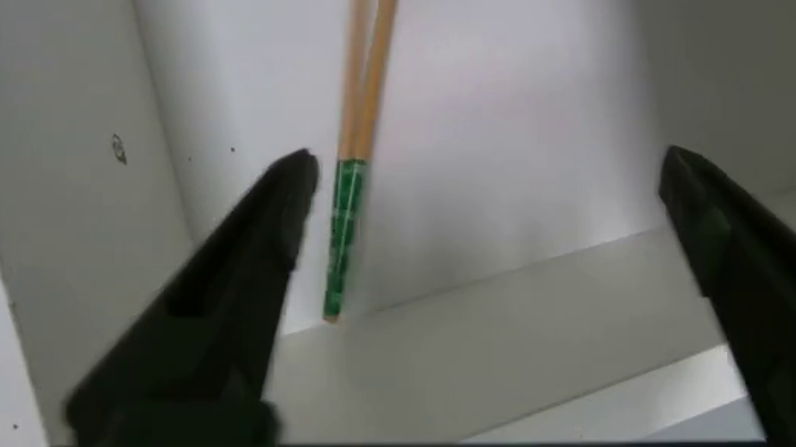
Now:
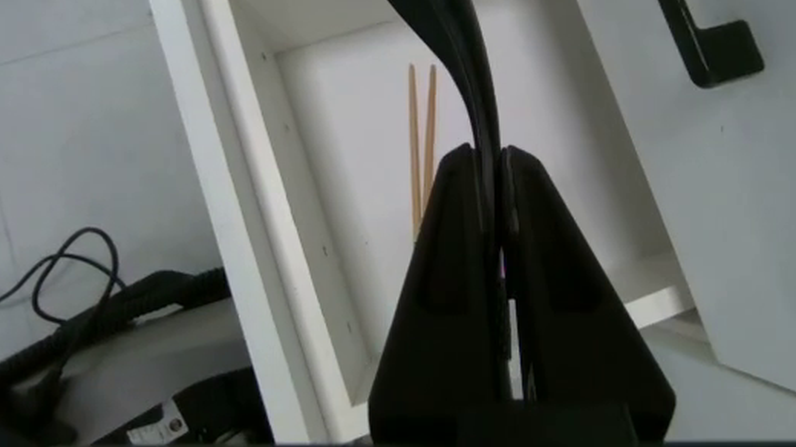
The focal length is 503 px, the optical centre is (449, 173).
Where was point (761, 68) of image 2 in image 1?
out of view
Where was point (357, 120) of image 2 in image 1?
out of view
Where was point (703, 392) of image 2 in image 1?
out of view
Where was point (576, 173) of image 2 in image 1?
[595, 85]
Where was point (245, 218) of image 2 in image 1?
out of view
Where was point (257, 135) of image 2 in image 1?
out of view
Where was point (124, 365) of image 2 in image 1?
out of view
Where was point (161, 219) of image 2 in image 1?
out of view
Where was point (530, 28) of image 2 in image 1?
out of view
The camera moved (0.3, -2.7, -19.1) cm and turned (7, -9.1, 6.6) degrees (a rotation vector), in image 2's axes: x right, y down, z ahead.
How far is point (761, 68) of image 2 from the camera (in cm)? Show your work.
In image 1: out of view, so can't triangulate
Depth by eye ≈ 17.4 cm
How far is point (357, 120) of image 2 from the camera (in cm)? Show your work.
In image 1: out of view, so can't triangulate
Depth by eye ≈ 45.5 cm
